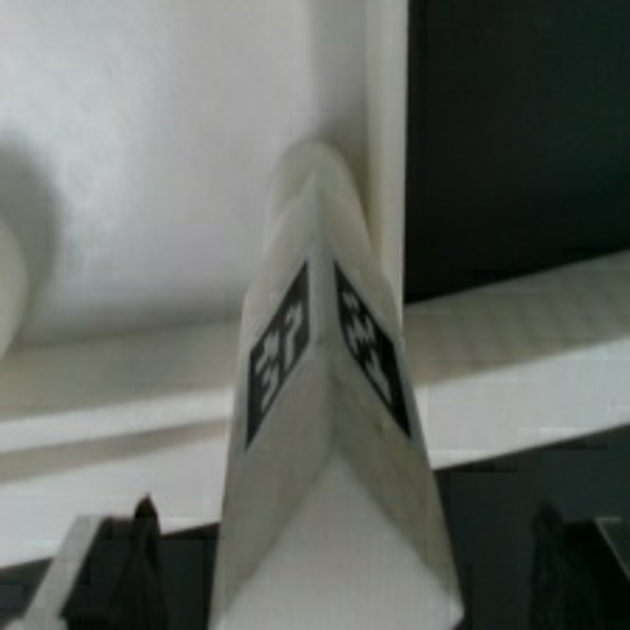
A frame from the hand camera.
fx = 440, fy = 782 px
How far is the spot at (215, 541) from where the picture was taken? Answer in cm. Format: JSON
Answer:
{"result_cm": 19.5}
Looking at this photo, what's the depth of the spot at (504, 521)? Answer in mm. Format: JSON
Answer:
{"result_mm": 205}
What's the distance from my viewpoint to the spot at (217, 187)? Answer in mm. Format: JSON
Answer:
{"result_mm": 150}
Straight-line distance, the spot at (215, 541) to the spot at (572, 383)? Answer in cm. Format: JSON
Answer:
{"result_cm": 14.4}
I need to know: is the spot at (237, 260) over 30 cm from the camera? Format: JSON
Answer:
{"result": false}
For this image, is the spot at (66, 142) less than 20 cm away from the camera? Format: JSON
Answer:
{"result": true}
